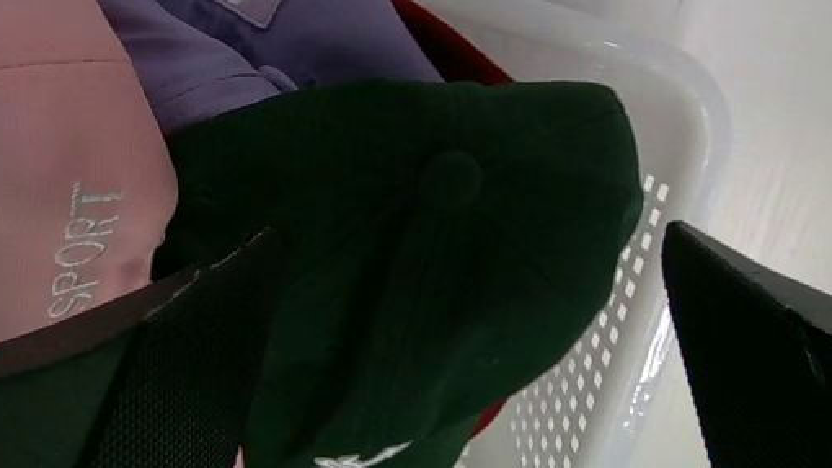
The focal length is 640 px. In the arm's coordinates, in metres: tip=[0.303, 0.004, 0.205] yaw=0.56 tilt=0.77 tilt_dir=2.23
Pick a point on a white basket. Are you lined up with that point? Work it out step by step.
White basket: pixel (669, 113)
Going straight down, the gripper lands at: (478, 220)
Gap right in the picture ≈ 0.064 m
Gap up in the picture ≈ 0.023 m
Picture right, in the arm's axes = (cos(yaw), sin(yaw)) = (cos(0.56), sin(0.56)) = (0.847, 0.531)
Picture up, in the arm's axes = (-sin(yaw), cos(yaw)) = (-0.531, 0.847)
Move = gap right × picture right + gap up × picture up = 0.064 × (0.847, 0.531) + 0.023 × (-0.531, 0.847) = (0.042, 0.053) m
New position = tip + move = (0.303, 0.004) + (0.042, 0.053) = (0.345, 0.057) m
Length of the move = √(0.042² + 0.053²) = 0.068 m
Lined up (within 0.02 m)? 0.068 ≥ 0.02, so no
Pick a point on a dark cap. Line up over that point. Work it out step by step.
Dark cap: pixel (442, 255)
Going straight down, the gripper lands at: (478, 220)
Gap right in the picture ≈ -0.009 m
Gap up in the picture ≈ -0.009 m
Picture right, in the arm's axes = (cos(yaw), sin(yaw)) = (cos(0.56), sin(0.56)) = (0.847, 0.531)
Picture up, in the arm's axes = (-sin(yaw), cos(yaw)) = (-0.531, 0.847)
Move = gap right × picture right + gap up × picture up = -0.009 × (0.847, 0.531) + (-0.009) × (-0.531, 0.847) = (-0.003, -0.012) m
New position = tip + move = (0.303, 0.004) + (-0.003, -0.012) = (0.300, -0.008) m
Length of the move = √((-0.003)² + (-0.012)²) = 0.012 m
Lined up to begin with (within 0.02 m)? 0.012 < 0.02, so yes
